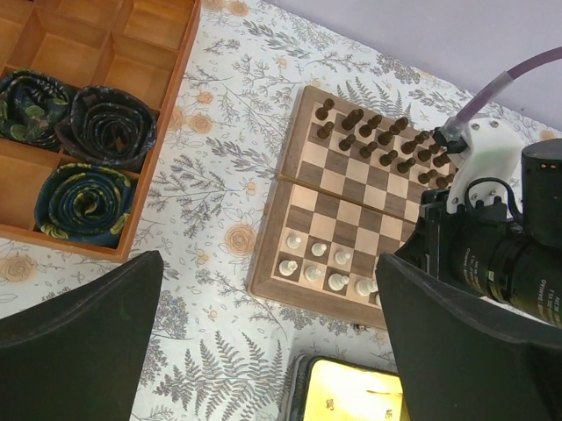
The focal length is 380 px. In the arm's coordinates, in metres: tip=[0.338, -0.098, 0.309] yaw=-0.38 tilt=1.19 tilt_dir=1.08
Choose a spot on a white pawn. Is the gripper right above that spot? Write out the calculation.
White pawn: pixel (289, 265)
Going straight down, the gripper lands at: (201, 306)
Offset right in the picture ~ 0.094 m
Offset up in the picture ~ 0.047 m
Picture right, in the arm's axes = (cos(yaw), sin(yaw)) = (cos(-0.38), sin(-0.38)) = (0.929, -0.371)
Picture up, in the arm's axes = (-sin(yaw), cos(yaw)) = (0.371, 0.929)
Move = offset right * picture right + offset up * picture up = 0.094 * (0.929, -0.371) + 0.047 * (0.371, 0.929) = (0.105, 0.009) m
Target = tip + move = (0.338, -0.098) + (0.105, 0.009) = (0.443, -0.089) m
Length of the move = sqrt(0.105**2 + 0.009**2) = 0.105 m
Lined up (within 0.02 m)? 0.105 >= 0.02, so no
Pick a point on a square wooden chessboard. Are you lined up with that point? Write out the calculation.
Square wooden chessboard: pixel (343, 205)
Going straight down, the gripper lands at: (201, 306)
Offset right in the picture ~ 0.168 m
Offset up in the picture ~ 0.127 m
Picture right, in the arm's axes = (cos(yaw), sin(yaw)) = (cos(-0.38), sin(-0.38)) = (0.929, -0.371)
Picture up, in the arm's axes = (-sin(yaw), cos(yaw)) = (0.371, 0.929)
Move = offset right * picture right + offset up * picture up = 0.168 * (0.929, -0.371) + 0.127 * (0.371, 0.929) = (0.203, 0.056) m
Target = tip + move = (0.338, -0.098) + (0.203, 0.056) = (0.541, -0.042) m
Length of the move = sqrt(0.203**2 + 0.056**2) = 0.211 m
Lined up (within 0.02 m)? 0.211 >= 0.02, so no
